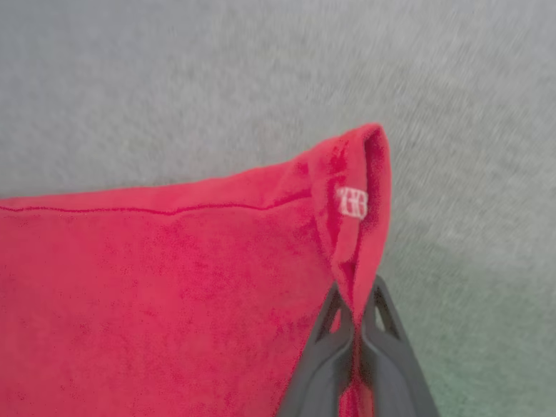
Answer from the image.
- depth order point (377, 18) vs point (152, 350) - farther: point (377, 18)
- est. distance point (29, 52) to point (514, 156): 0.234 m
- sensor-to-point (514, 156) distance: 0.136 m
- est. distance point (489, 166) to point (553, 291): 0.056 m
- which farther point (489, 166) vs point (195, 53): point (195, 53)
